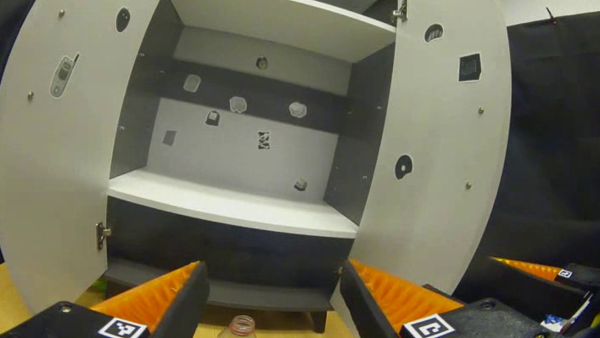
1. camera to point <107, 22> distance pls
229 mm
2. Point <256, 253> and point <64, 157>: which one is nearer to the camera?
Point <64, 157>
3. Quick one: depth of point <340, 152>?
719 mm
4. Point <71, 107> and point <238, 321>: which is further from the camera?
Point <238, 321>
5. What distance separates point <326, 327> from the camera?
575 mm
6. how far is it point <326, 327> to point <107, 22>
806 mm
